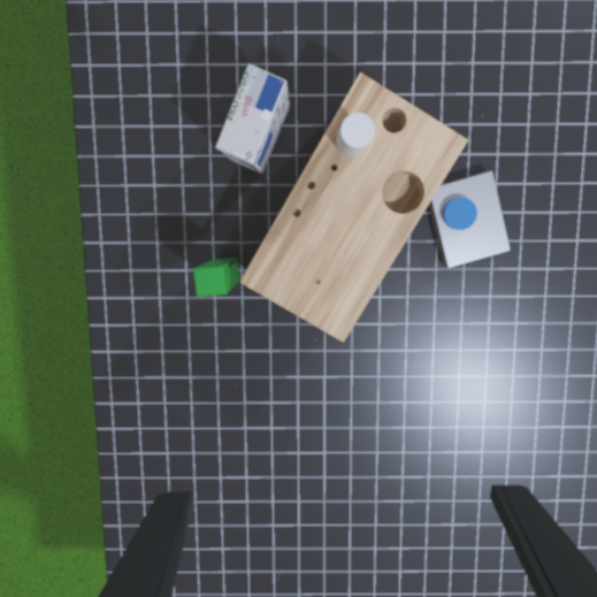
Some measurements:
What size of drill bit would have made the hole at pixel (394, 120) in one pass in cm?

1.8

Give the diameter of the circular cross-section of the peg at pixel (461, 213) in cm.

2.7

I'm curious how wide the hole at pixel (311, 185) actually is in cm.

0.6

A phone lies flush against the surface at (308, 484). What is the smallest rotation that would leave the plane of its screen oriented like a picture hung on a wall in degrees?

90

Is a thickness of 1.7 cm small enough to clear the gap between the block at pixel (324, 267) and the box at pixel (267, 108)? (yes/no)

Yes

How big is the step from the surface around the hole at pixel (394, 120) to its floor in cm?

2.0

